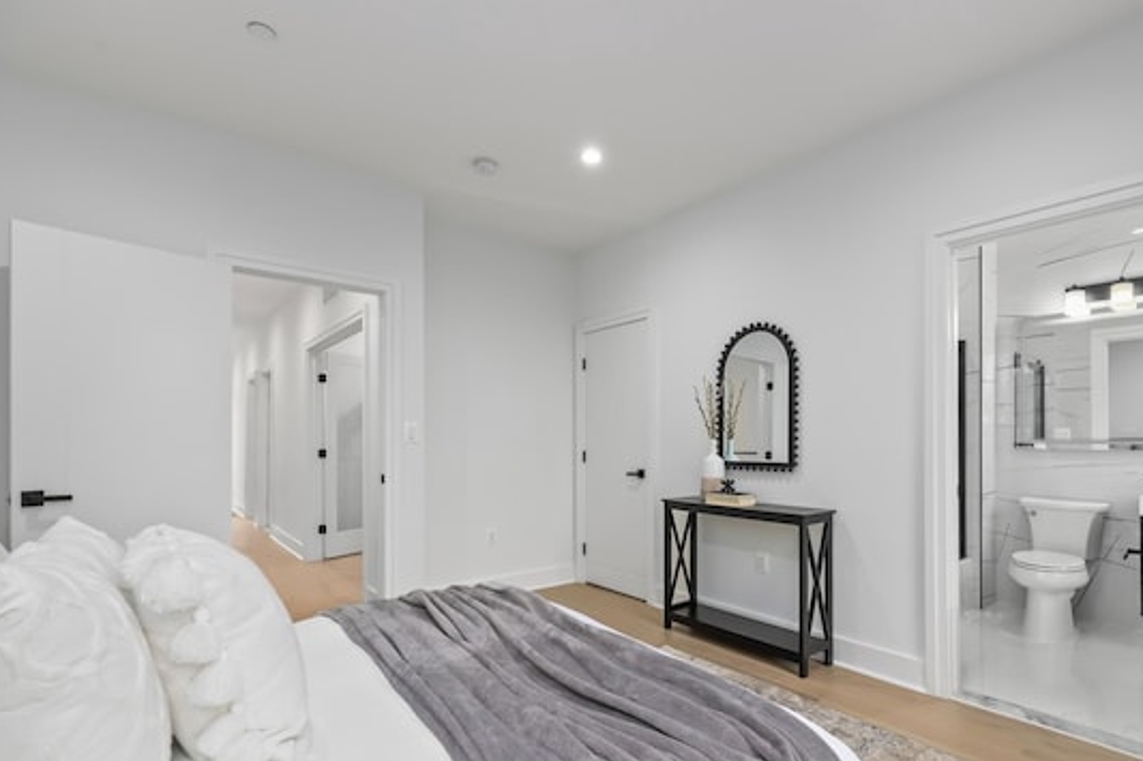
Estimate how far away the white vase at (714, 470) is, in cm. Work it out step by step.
Opposite edges: (713, 439), (713, 493)
True size ~ 32.3 cm
Size in pixels = 493 - 439 = 54 px
Focal length ~ 590 px
Distance = focal length * true size / size in pixels = 590 * 32.3 / 54 = 352.9 cm
